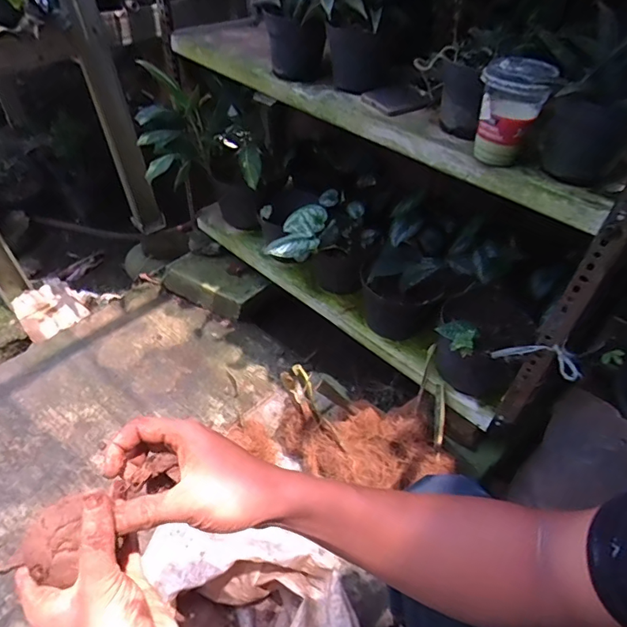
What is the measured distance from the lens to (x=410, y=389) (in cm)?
119.6

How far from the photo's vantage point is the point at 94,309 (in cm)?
129.4

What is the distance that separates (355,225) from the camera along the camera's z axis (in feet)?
3.43

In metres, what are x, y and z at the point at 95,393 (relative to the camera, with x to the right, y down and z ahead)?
(-0.499, 0.184, 1.058)

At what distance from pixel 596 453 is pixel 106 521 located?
82.4cm

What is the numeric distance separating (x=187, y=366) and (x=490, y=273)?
0.72 meters

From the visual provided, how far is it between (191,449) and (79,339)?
38.22 inches

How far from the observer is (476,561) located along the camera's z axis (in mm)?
364

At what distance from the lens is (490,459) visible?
899 mm

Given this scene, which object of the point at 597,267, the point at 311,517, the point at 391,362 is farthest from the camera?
the point at 391,362

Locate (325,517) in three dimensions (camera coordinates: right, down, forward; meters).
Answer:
(0.009, 0.159, 0.360)

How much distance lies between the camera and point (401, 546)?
1.202ft

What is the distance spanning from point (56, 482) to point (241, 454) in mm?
739

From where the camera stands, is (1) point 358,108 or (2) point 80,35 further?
(2) point 80,35

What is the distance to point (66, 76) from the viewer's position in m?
1.89

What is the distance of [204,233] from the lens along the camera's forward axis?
4.229 ft

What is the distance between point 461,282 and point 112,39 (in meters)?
1.01

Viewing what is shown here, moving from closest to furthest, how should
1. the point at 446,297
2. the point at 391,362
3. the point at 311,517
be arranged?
the point at 311,517
the point at 446,297
the point at 391,362

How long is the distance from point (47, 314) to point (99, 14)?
2.456 feet

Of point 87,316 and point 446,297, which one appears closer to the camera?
point 446,297

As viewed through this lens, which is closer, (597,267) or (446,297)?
(597,267)

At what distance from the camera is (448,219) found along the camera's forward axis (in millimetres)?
1026

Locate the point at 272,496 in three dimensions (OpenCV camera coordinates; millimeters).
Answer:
(-31, 139, 350)
